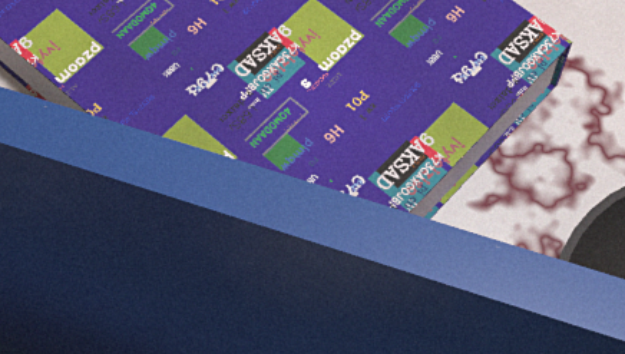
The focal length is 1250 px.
Input: Give me the depth of the book at column 248, row 12. (in mm) Reply in plain English.
Output: 436 mm from the camera.
Input: Give me the depth of the point at column 165, row 174. (in mm) Reply in plain English.
Output: 252 mm from the camera.
Input: Give me the depth of the point at column 306, row 62. (in mm) Reply in plain English.
Output: 427 mm from the camera.
Input: Give me the depth of the point at column 152, row 19. (in mm) Reply in plain English.
Output: 435 mm from the camera.
Input: Give me the depth of the point at column 442, row 20. (in mm) Reply in plain English.
Output: 435 mm from the camera.
Input: Give me the depth of the point at column 343, row 166. (in mm) Reply in plain English.
Output: 409 mm from the camera.
Input: Find the depth of the point at column 287, row 32. (in mm) Reply in plain English.
Output: Somewhere near 433 mm.
